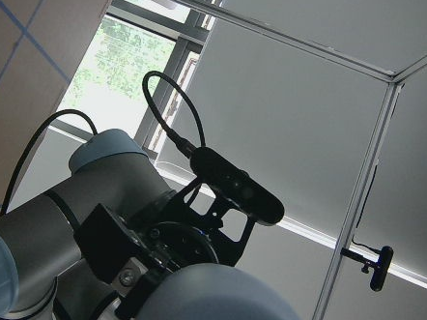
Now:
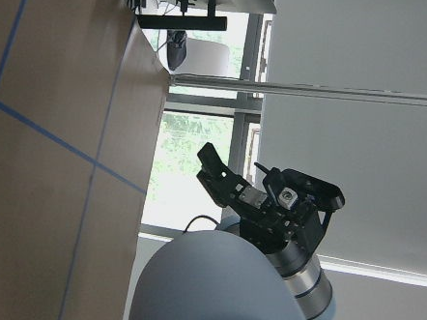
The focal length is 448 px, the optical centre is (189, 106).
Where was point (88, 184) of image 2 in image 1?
[11, 51]
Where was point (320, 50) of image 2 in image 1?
[278, 0]
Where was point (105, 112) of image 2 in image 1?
out of view
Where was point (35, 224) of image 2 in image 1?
out of view
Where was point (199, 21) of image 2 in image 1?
out of view
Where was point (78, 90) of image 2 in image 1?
out of view
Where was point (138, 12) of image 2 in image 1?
out of view
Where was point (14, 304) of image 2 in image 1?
out of view
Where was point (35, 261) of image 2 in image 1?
out of view
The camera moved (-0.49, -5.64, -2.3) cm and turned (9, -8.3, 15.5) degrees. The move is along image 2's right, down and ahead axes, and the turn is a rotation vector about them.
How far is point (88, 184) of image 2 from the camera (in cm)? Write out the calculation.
Same point in image 1: (11, 51)
Lens distortion: small
With the camera's turn undone = (11, 51) rotated by (-9, 8.3, -15.5) degrees = (83, 161)
Parallax in y = 161 - 184 = -23 px
Pixels from centre = 161 - 106 = 55 px
Depth = (focal length × move down - pixels from centre × move ahead) / parallax = (448 × (-5.64) - 55 × (-2.3)) / (-23) = (-2526.72 - (-126.5)) / (-23) = -2400.22 / (-23) = 104.4 cm
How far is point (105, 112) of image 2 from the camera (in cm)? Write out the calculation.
Same point in image 1: out of view, so can't triangulate
Estimated depth ≈ 108.1 cm
